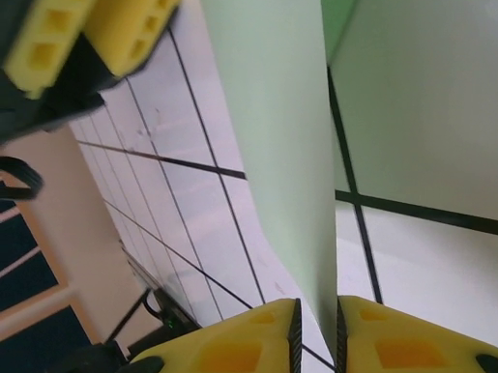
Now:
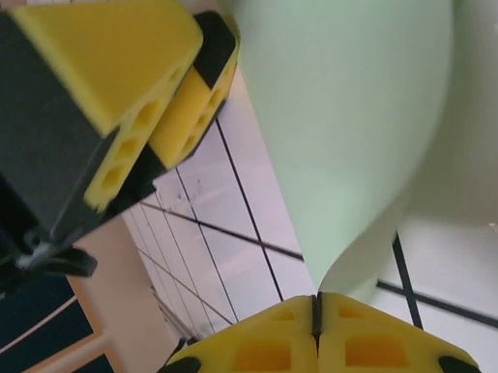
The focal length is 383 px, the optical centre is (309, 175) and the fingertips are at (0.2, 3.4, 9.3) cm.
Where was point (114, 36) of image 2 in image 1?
out of view
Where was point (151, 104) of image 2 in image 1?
out of view
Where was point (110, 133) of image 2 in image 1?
out of view
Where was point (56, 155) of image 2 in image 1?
out of view
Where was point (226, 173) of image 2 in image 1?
[185, 100]
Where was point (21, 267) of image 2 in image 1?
out of view
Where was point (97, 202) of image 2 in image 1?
[26, 86]
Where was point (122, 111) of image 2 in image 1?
out of view
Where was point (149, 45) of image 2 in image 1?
out of view
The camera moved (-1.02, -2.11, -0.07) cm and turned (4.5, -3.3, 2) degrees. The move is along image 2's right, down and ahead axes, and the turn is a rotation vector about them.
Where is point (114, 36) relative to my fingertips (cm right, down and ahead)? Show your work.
Match in image 1: out of view, so can't triangulate
Depth by eye ≈ 9.6 cm
Right of the camera = (x - centre x) * depth / focal length = (114 - 309) * 9.6 / 383 = -4.9 cm
Down from the camera = (y - centre y) * depth / focal length = (36 - 175) * 9.6 / 383 = -3.5 cm
Offset = (right, down, depth) - fingertips = (-4.9, -3.5, 9.6) - (0.2, 3.4, 9.3) = (-5.1, -6.9, 0.3) cm
Between the fingers? no
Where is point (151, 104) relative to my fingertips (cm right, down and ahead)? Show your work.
Match in image 1: out of view, so can't triangulate
Depth by eye ≈ 11.1 cm
Right of the camera = (x - centre x) * depth / focal length = (151 - 309) * 11.1 / 383 = -4.6 cm
Down from the camera = (y - centre y) * depth / focal length = (104 - 175) * 11.1 / 383 = -2.1 cm
Offset = (right, down, depth) - fingertips = (-4.6, -2.1, 11.1) - (0.2, 3.4, 9.3) = (-4.8, -5.5, 1.8) cm
Between the fingers? no
